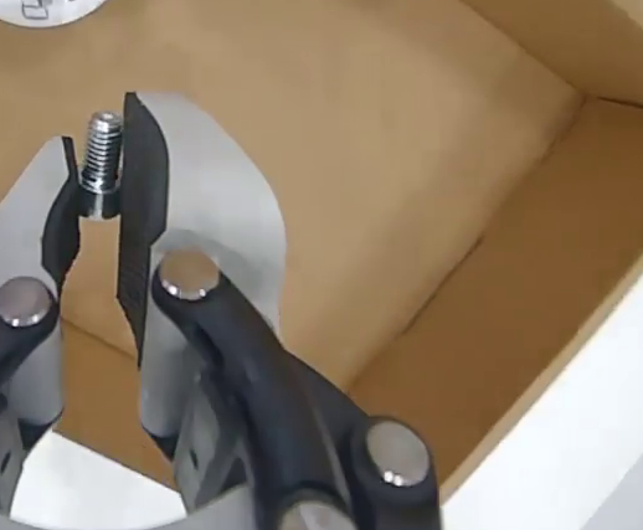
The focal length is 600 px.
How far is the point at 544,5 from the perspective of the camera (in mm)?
233

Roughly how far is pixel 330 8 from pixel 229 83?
52 mm

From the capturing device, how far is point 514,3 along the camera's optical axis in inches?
9.51

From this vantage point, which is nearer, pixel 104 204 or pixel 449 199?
pixel 104 204

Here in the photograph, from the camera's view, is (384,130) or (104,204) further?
(384,130)

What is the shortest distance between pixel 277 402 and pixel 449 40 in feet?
0.741

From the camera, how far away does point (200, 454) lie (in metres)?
0.090

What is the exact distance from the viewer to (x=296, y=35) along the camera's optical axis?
240mm

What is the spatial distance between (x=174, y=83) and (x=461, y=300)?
161 millimetres

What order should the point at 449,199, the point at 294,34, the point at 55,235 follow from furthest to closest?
the point at 449,199 > the point at 294,34 > the point at 55,235

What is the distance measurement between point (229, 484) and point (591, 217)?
229mm

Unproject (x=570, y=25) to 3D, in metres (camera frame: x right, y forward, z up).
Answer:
(0.091, 0.239, 0.086)

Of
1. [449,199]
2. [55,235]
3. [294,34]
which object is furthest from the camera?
[449,199]

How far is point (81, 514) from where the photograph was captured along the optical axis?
314mm

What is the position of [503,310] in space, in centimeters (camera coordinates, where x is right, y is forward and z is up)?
(7.0, 28.8, -1.8)

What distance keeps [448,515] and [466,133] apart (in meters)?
0.204

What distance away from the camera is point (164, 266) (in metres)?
0.087

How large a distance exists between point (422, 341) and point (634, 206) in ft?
0.338

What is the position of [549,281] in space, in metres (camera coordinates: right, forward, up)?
(0.085, 0.277, -0.005)

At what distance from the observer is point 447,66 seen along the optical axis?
27.1cm

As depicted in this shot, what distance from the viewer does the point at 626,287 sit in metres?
0.257

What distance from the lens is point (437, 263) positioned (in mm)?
311
